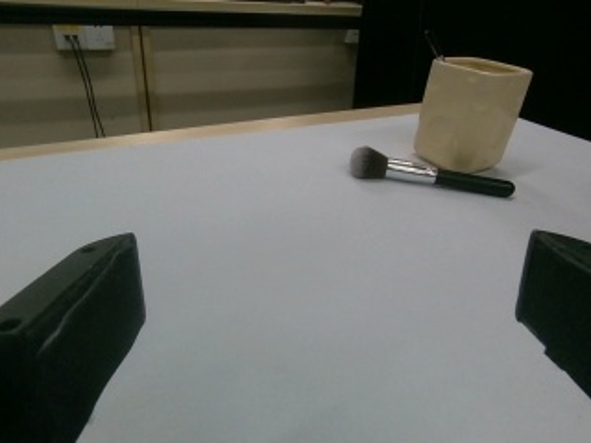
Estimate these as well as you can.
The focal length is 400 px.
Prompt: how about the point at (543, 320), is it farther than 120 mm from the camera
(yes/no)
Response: no

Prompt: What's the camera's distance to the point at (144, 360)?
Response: Approximately 206 mm.

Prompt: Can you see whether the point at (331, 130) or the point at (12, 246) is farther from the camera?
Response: Looks like the point at (331, 130).

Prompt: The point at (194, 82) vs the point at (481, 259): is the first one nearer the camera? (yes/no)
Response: no

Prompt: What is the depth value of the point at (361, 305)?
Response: It's roughly 255 mm from the lens.

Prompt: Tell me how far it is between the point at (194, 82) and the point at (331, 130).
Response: Close to 1168 mm.

